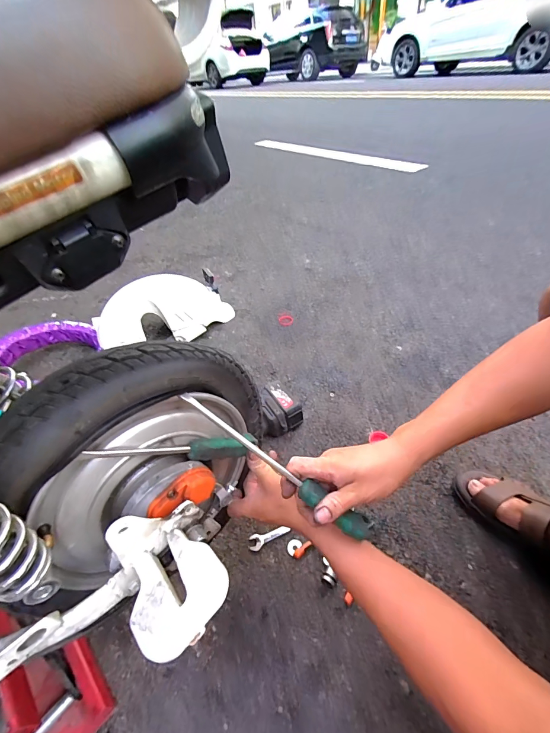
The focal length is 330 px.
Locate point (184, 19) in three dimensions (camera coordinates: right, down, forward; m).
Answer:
(-0.070, -0.267, 0.257)

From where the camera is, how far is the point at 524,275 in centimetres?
115.5

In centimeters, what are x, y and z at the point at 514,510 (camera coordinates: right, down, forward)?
(40.0, 24.1, 55.9)

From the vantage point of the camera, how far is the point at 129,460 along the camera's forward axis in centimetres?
34.5

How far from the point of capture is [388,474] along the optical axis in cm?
35.6

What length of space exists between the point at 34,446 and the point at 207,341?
79.9cm

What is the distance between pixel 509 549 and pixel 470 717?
16.49 inches

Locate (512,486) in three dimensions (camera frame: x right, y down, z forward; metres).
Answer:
(0.426, 0.215, 0.600)

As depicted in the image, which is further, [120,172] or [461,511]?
[461,511]

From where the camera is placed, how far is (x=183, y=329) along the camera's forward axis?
3.351ft

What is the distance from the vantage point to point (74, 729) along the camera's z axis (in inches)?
18.09

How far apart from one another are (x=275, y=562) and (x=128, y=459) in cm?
38.6

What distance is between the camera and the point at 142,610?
29.2cm

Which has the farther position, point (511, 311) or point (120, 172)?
point (511, 311)

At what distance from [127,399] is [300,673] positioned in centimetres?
48.6

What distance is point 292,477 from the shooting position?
37.6 centimetres

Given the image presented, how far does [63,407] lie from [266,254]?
1254 millimetres

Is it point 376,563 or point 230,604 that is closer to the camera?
point 376,563

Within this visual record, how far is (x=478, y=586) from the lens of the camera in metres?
0.542

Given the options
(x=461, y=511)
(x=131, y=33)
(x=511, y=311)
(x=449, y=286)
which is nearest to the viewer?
(x=131, y=33)

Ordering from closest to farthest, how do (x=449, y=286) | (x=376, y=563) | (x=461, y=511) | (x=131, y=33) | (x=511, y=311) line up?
(x=131, y=33), (x=376, y=563), (x=461, y=511), (x=511, y=311), (x=449, y=286)

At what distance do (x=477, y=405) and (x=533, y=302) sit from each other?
0.921 m

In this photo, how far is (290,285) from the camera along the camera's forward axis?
1241 millimetres
